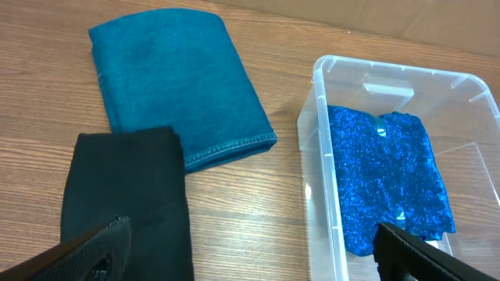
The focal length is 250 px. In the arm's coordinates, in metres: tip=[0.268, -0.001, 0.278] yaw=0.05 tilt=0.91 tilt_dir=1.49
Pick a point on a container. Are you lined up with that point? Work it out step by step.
Container: pixel (379, 88)
Spot straight below the gripper: (214, 252)
Error right in the image ≈ 0.233 m
Error up in the image ≈ 0.236 m
Image right, in the arm's axes = (cos(yaw), sin(yaw)) = (cos(0.05), sin(0.05)) = (0.999, 0.050)
Image up, in the arm's axes = (-sin(yaw), cos(yaw)) = (-0.050, 0.999)
Move = error right · image right + error up · image up = 0.233 · (0.999, 0.050) + 0.236 · (-0.050, 0.999) = (0.221, 0.247) m
Goal = tip + move = (0.268, -0.001) + (0.221, 0.247) = (0.489, 0.246) m
Length of the move = √(0.221² + 0.247²) = 0.331 m
Lined up (within 0.02 m)? 0.331 ≥ 0.02, so no
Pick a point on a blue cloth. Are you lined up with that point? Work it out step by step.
Blue cloth: pixel (174, 82)
Spot straight below the gripper: (214, 252)
Error right in the image ≈ -0.082 m
Error up in the image ≈ 0.239 m
Image right, in the arm's axes = (cos(yaw), sin(yaw)) = (cos(0.05), sin(0.05)) = (0.999, 0.050)
Image up, in the arm's axes = (-sin(yaw), cos(yaw)) = (-0.050, 0.999)
Move = error right · image right + error up · image up = -0.082 · (0.999, 0.050) + 0.239 · (-0.050, 0.999) = (-0.094, 0.235) m
Goal = tip + move = (0.268, -0.001) + (-0.094, 0.235) = (0.174, 0.234) m
Length of the move = √((-0.094)² + 0.235²) = 0.253 m
Lined up (within 0.02 m)? 0.253 ≥ 0.02, so no
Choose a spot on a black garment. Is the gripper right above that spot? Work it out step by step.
Black garment: pixel (126, 176)
Spot straight below the gripper: (214, 252)
Error right in the image ≈ -0.115 m
Error up in the image ≈ 0.080 m
Image right, in the arm's axes = (cos(yaw), sin(yaw)) = (cos(0.05), sin(0.05)) = (0.999, 0.050)
Image up, in the arm's axes = (-sin(yaw), cos(yaw)) = (-0.050, 0.999)
Move = error right · image right + error up · image up = -0.115 · (0.999, 0.050) + 0.080 · (-0.050, 0.999) = (-0.119, 0.074) m
Goal = tip + move = (0.268, -0.001) + (-0.119, 0.074) = (0.149, 0.073) m
Length of the move = √((-0.119)² + 0.074²) = 0.140 m
Lined up (within 0.02 m)? 0.140 ≥ 0.02, so no
